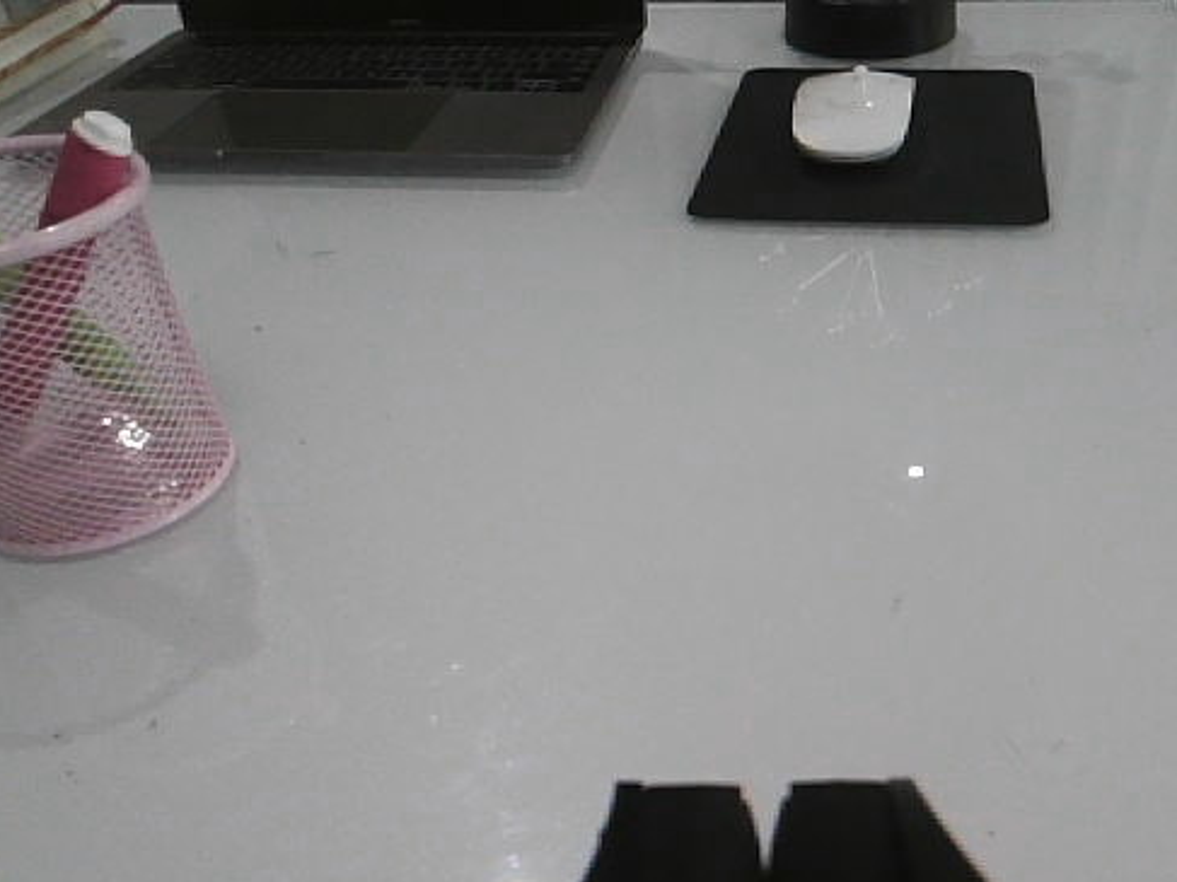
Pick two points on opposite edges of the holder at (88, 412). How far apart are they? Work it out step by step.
Physical span ≈ 12.8 cm
Opposite edges: (108, 112), (108, 549)
Apparent span = 549 − 112 = 437 px
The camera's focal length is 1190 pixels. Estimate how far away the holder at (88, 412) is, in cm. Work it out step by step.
Distance from the camera = focal length × physical span / apparent span = 1190 × 12.8 / 437 = 34.9 cm
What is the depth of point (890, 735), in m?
0.301
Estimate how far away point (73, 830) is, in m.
0.288
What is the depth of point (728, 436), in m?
0.409
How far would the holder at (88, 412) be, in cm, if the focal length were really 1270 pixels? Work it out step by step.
Distance from the camera = focal length × physical span / apparent span = 1270 × 12.8 / 437 = 37.2 cm
